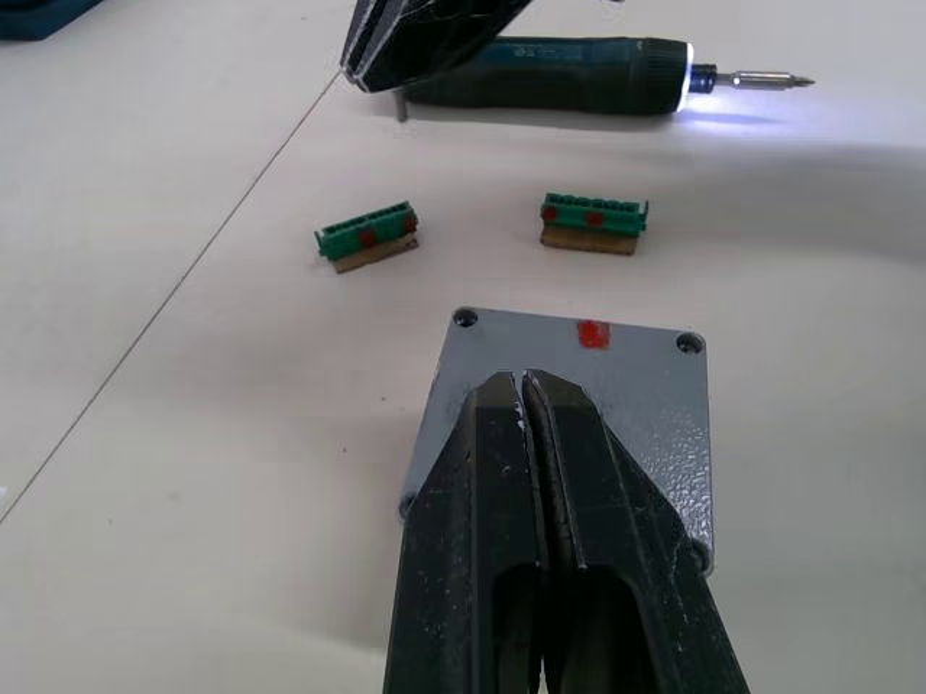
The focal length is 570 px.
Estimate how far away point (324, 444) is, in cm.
19.2
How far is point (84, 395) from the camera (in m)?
0.225
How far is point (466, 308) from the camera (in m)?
0.161
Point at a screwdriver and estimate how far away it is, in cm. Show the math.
Location: (589, 75)
Edge pixels: (604, 38), (605, 113)
Size in the image = sqrt((605 - 604)^2 + (113 - 38)^2) = 75 px
Actual size ≈ 3.6 cm
Depth = focal length * actual size / size in the image = 570 * 3.6 / 75 = 27.4 cm
